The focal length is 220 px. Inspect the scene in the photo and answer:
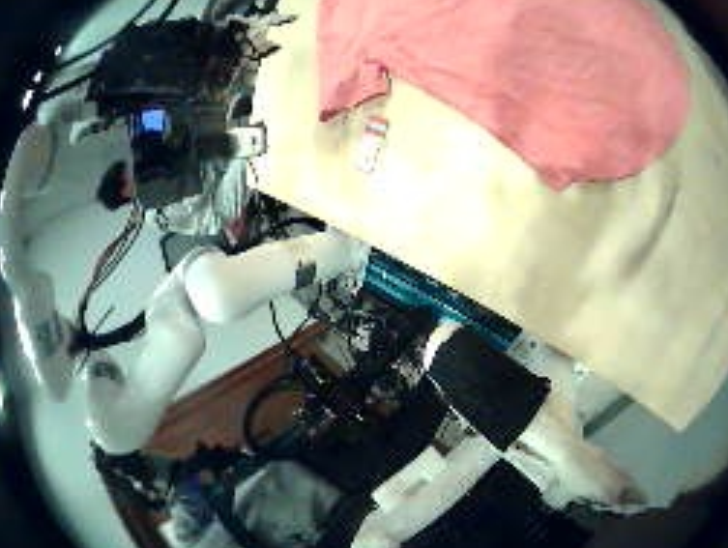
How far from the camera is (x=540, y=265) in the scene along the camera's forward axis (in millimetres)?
223

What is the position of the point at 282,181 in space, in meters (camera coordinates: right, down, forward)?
(-0.206, -0.233, 0.513)

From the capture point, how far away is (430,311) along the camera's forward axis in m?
0.412

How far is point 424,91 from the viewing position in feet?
0.783

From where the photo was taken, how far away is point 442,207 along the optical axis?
0.289 metres

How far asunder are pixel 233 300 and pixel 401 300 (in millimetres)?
317

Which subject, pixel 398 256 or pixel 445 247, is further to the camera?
pixel 398 256

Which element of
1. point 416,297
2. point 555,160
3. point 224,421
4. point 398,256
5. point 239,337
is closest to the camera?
point 555,160

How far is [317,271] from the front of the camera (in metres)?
0.396

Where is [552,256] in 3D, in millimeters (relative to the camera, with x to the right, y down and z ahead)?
(228, -23, 210)

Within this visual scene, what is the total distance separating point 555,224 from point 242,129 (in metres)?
0.351

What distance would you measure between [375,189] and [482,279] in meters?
0.221

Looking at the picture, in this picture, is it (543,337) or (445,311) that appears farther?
(445,311)

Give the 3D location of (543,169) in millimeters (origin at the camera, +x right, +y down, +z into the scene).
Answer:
(197, -119, 182)

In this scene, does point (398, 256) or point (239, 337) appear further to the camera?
point (239, 337)

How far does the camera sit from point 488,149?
222mm

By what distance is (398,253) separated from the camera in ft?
1.184

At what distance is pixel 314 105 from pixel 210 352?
1.648 metres

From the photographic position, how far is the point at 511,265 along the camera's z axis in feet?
0.815

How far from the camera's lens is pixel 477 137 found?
0.742ft

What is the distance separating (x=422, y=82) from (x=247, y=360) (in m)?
1.721

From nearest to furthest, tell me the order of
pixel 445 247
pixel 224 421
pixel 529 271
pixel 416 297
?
pixel 529 271, pixel 445 247, pixel 416 297, pixel 224 421

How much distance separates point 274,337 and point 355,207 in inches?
60.70
